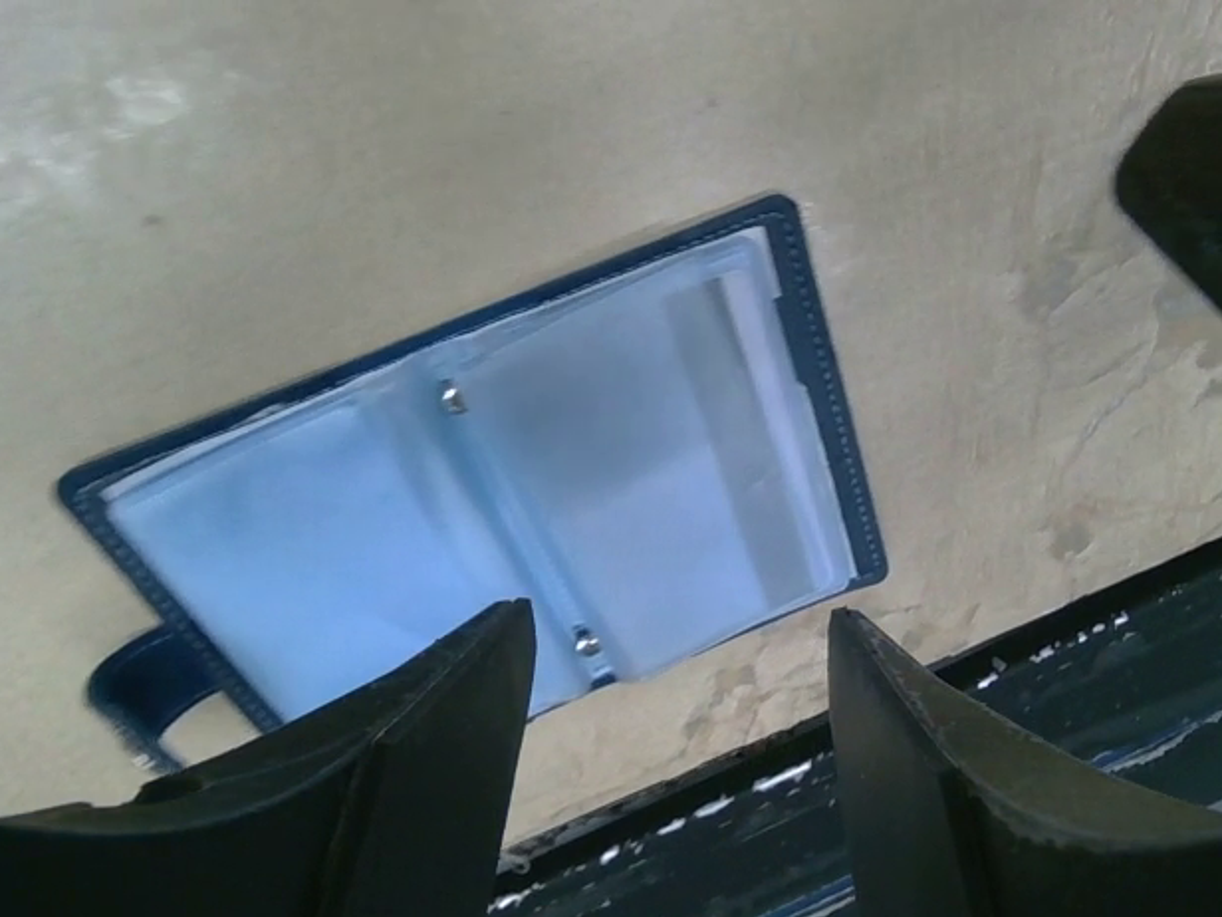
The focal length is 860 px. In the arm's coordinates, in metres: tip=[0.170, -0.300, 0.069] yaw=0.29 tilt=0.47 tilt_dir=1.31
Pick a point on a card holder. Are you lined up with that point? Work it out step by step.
Card holder: at (584, 455)
Where the gripper would land: (628, 495)
Offset right in the image: about -0.009 m
Offset up in the image: about 0.011 m
Image right, in the arm's axes = (cos(yaw), sin(yaw)) = (cos(0.29), sin(0.29)) = (0.958, 0.286)
Image up, in the arm's axes = (-sin(yaw), cos(yaw)) = (-0.286, 0.958)
Move = offset right * image right + offset up * image up = -0.009 * (0.958, 0.286) + 0.011 * (-0.286, 0.958) = (-0.012, 0.008) m
New position = tip + move = (0.170, -0.300) + (-0.012, 0.008) = (0.158, -0.292) m
Length of the move = sqrt((-0.012)^2 + 0.008^2) = 0.014 m
Lined up (within 0.02 m)? 0.014 < 0.02, so yes
